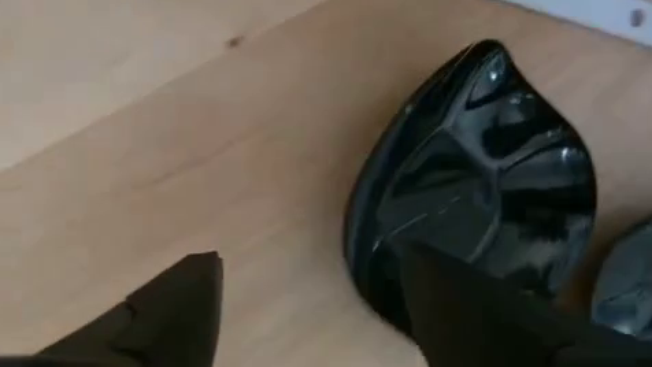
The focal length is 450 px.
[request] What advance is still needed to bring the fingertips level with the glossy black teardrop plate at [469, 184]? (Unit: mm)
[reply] 32 millimeters.
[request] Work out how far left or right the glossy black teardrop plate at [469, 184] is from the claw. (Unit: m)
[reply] 0.052 meters right.
